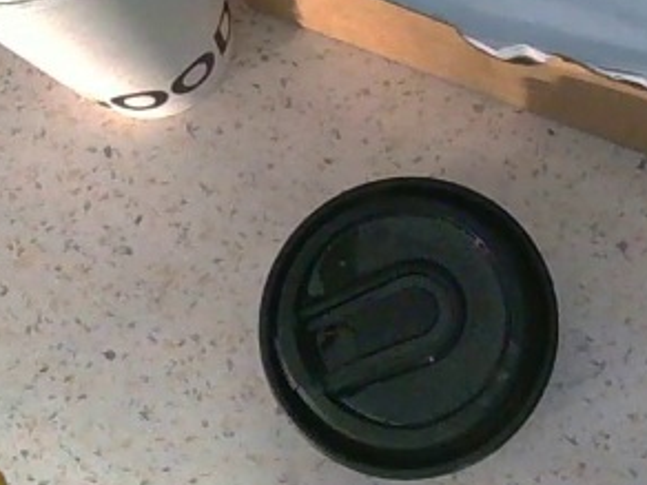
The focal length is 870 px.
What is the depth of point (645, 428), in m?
0.287
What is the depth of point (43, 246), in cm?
30.9
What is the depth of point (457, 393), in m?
0.244
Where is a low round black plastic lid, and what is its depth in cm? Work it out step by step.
Position in the image: (411, 326)
Edges: (408, 178), (408, 479)
Size in pixels = 479 - 178 = 301 px
Physical size ≈ 8.9 cm
Depth = focal length * physical size / size in pixels = 870 * 8.9 / 301 = 25.7 cm
